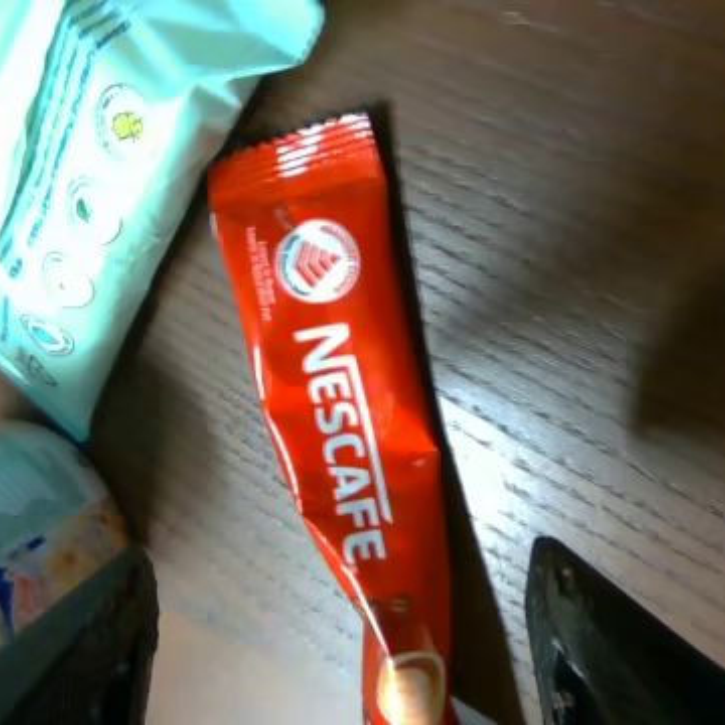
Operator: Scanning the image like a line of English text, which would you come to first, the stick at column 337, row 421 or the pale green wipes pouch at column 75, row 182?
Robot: The pale green wipes pouch.
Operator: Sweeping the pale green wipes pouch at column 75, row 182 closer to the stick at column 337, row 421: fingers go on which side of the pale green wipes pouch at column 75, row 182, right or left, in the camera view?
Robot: Left.
